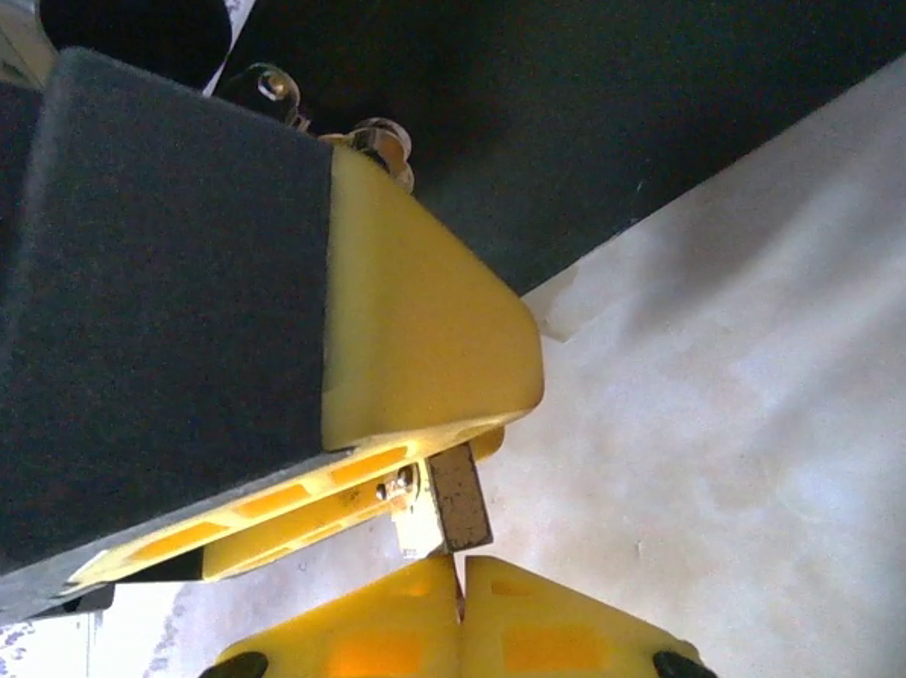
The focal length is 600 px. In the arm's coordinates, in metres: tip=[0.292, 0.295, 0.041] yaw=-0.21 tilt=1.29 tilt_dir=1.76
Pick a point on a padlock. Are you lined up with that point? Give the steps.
Padlock: at (456, 501)
Spot straight below the gripper: (456, 588)
Error right in the image: about 0.015 m
Error up in the image: about 0.006 m
Image right, in the arm's axes = (cos(yaw), sin(yaw)) = (cos(-0.21), sin(-0.21)) = (0.978, -0.208)
Image up, in the arm's axes = (-sin(yaw), cos(yaw)) = (0.208, 0.978)
Move = error right * image right + error up * image up = 0.015 * (0.978, -0.208) + 0.006 * (0.208, 0.978) = (0.016, 0.003) m
Target = tip + move = (0.292, 0.295) + (0.016, 0.003) = (0.308, 0.298) m
Distance to move = sqrt(0.016^2 + 0.003^2) = 0.016 m
Lined up (within 0.02 m)? 0.016 < 0.02, so yes
